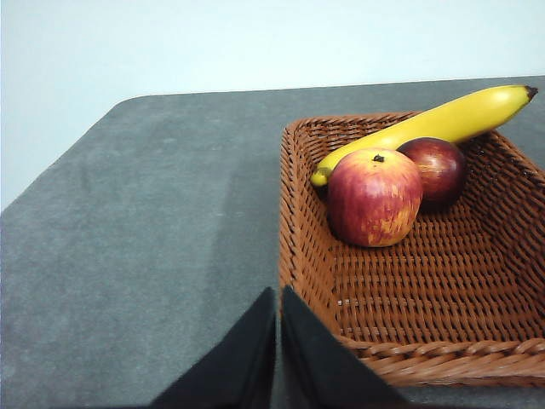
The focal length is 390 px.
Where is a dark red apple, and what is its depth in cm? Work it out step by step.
Position in the image: (438, 172)
Edge pixels: (425, 138), (450, 199)
Apparent size = sqrt((450 - 425)**2 + (199 - 138)**2) = 66 px
Actual size ~ 5.5 cm
Depth = focal length * actual size / apparent size = 390 * 5.5 / 66 = 32.5 cm
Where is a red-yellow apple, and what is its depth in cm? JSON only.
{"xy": [374, 197], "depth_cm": 26.9}
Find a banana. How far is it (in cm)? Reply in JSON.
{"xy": [425, 129], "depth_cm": 34.8}
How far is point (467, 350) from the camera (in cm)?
17.2
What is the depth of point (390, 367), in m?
0.17
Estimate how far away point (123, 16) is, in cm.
63.3
